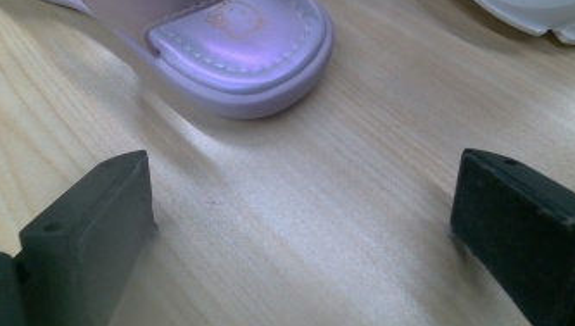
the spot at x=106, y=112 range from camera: 117 millimetres
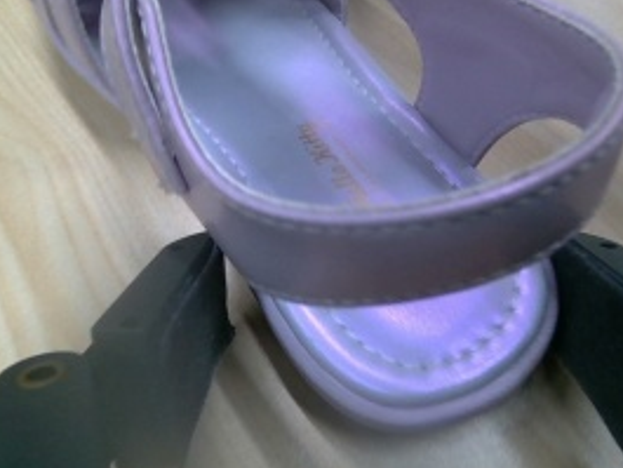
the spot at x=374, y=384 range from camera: 87 millimetres
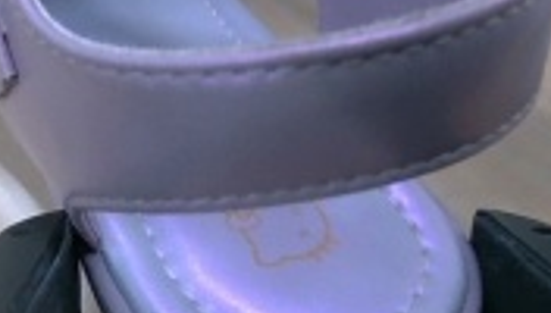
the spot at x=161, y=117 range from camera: 66 millimetres
